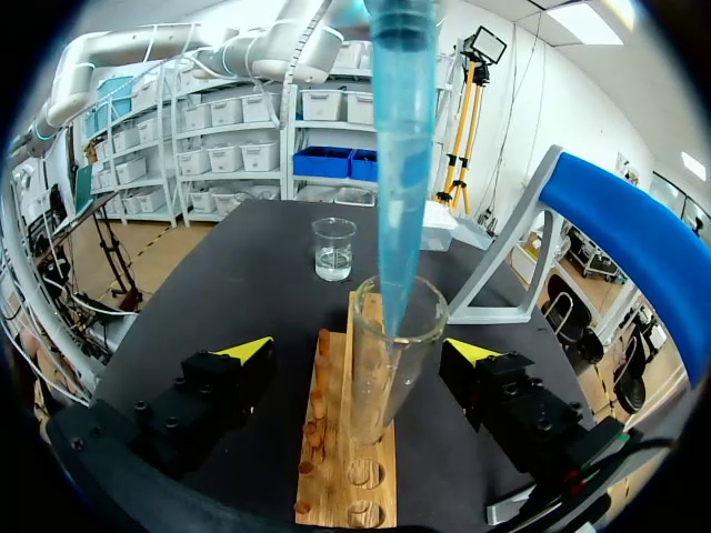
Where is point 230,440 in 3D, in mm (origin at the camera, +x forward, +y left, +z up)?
(150, 126, -176)

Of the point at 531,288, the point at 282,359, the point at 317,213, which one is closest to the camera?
the point at 282,359

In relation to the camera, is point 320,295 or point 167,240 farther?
point 167,240

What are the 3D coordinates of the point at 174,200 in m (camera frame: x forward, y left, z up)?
(1.878, 1.990, 0.635)

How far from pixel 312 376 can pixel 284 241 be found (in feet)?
0.97

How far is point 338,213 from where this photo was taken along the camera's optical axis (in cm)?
58.8

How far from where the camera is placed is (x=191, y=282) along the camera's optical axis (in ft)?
1.05

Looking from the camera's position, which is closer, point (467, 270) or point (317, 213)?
point (467, 270)

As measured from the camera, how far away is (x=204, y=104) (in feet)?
4.33

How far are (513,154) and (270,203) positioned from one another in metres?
2.53

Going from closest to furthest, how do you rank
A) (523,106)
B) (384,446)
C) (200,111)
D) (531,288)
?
(384,446) < (531,288) < (200,111) < (523,106)

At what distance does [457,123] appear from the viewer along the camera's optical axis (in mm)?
1523

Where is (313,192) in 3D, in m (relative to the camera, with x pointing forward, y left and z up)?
(2.004, 0.413, 0.596)

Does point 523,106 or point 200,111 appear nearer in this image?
point 200,111

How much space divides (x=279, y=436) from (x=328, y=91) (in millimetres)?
1700

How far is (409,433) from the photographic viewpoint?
0.18 metres

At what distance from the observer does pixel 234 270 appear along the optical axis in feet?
1.18

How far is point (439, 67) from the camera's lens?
3.821 feet

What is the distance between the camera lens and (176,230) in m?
1.86

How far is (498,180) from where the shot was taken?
2117 mm

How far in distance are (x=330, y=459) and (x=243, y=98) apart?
2.04 meters

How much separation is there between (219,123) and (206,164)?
415mm

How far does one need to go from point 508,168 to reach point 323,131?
196.4 cm
